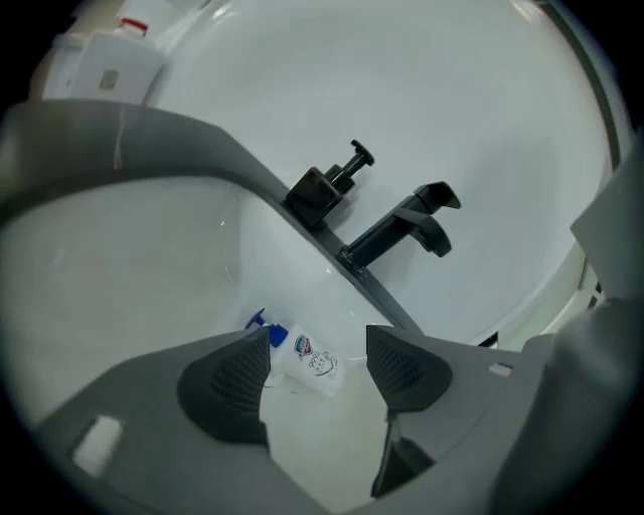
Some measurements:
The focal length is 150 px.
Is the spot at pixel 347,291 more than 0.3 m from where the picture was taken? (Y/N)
N
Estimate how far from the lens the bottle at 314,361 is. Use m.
Somewhere near 0.207 m.
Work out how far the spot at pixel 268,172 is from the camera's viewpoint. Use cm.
Looks like 25.7 cm.
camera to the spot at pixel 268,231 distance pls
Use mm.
Close to 201 mm.
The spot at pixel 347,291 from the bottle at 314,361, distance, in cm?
12.2 cm or so.
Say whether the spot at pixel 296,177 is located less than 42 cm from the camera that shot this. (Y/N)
Y
